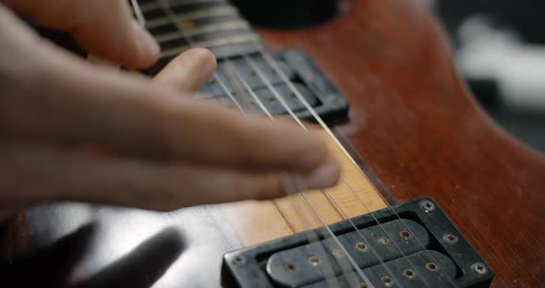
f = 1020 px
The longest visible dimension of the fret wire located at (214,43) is 5.3 centimetres.
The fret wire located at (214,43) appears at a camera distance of 54.3 centimetres.
